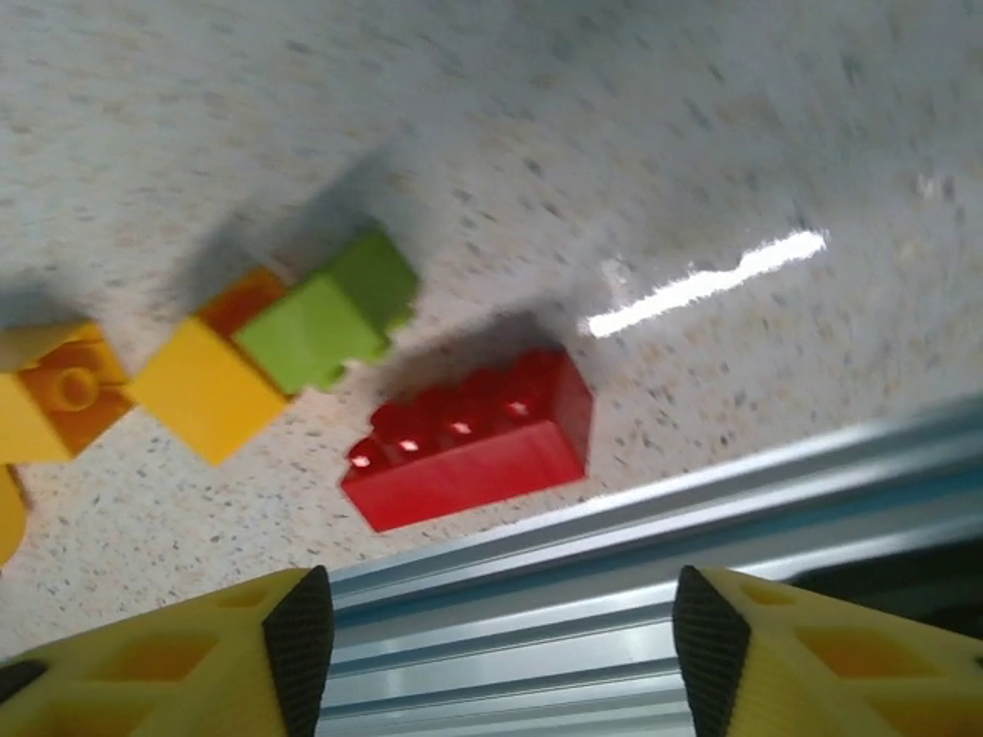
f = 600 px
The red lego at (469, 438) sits 2.1 in from the gripper's fingertips.
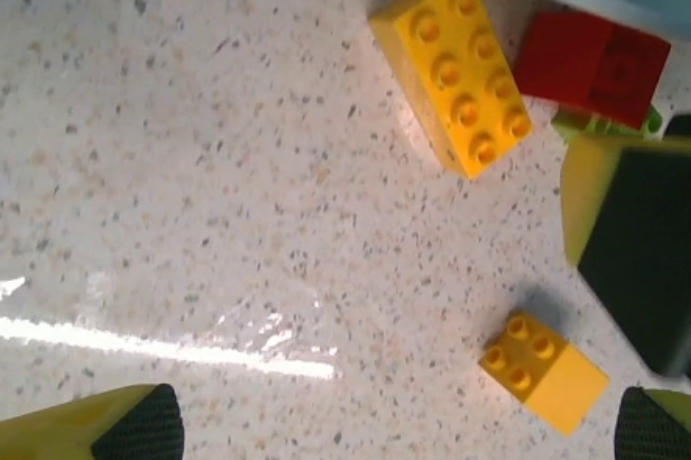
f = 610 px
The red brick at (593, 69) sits 5.7 in from the gripper's fingertips.
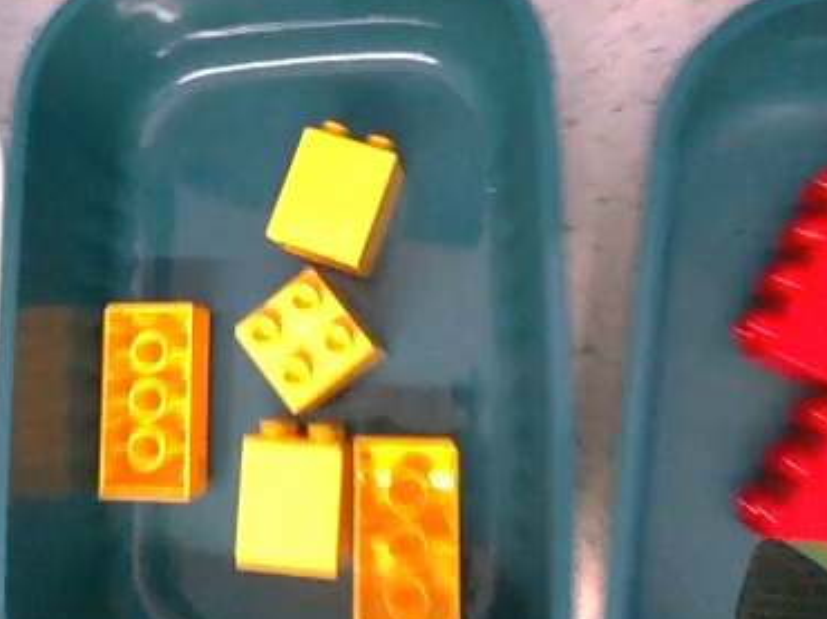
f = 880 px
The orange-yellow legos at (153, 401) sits 8.5 in from the gripper's fingertips.
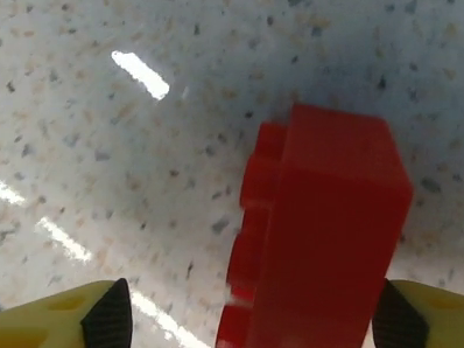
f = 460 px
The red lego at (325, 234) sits 1.3 in from the gripper's fingertips.
